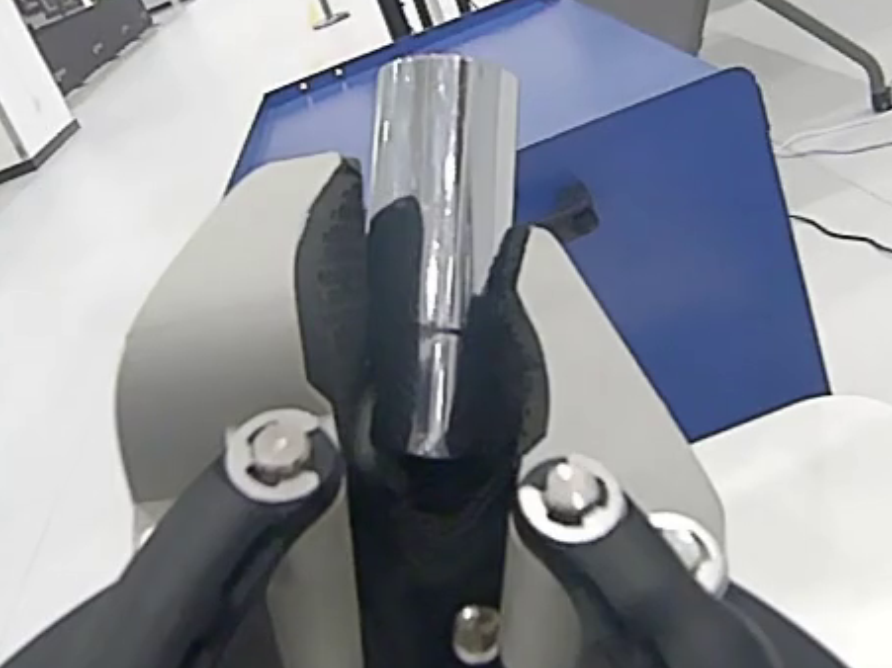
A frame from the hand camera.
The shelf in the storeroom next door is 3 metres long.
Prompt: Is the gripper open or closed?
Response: Closed on an object

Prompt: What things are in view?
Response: A shiny metal cylinder, a robot gripper, a blue box-like unit, cables and a pale floor are in view.

Prompt: The chrome cylinder near 438,240 — how wide is it in reality? (in cm)
Response: Approx. 1.6 cm

Prompt: Next: overall length of the chrome cylinder near 438,240. (in cm)
Response: Approx. 5.2 cm

Prompt: How far is the blue cabinet near 610,184 away from the chrome cylinder near 438,240? (in cm)
Response: Approx. 53.6 cm

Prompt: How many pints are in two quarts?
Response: Four pints

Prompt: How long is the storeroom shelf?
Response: 3 metres

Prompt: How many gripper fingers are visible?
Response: There are two gripper fingers visible.

